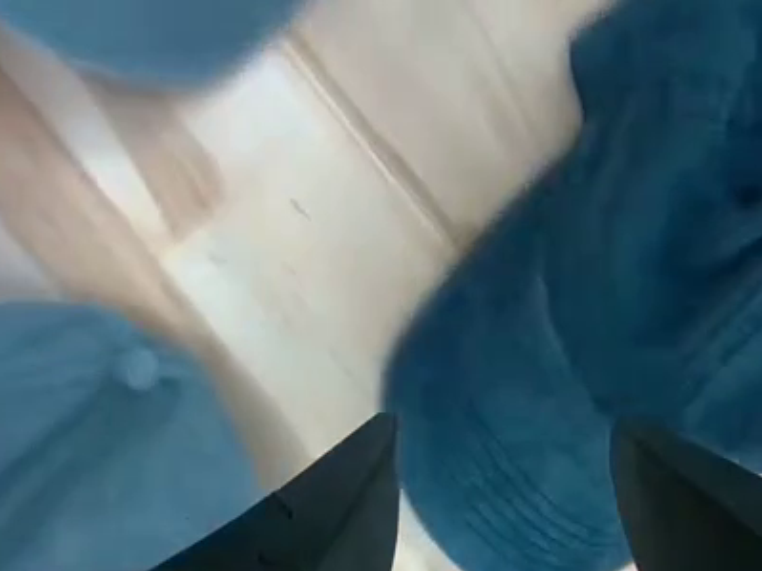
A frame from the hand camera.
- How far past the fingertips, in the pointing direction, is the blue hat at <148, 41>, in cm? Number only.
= 16
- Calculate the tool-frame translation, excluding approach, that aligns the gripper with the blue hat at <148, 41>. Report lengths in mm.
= 127 to the left, 81 up
